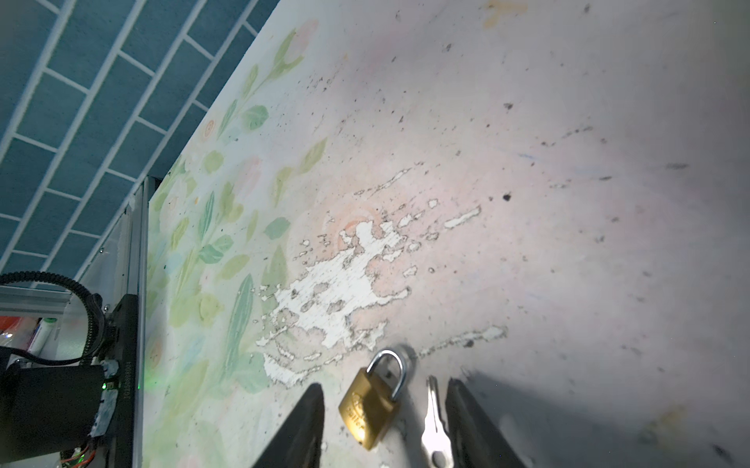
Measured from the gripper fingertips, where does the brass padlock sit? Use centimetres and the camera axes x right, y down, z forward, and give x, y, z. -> (-0.4, 1.1, 1.1)
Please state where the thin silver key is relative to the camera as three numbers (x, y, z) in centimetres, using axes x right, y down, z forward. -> (2.0, 6.8, 9.7)
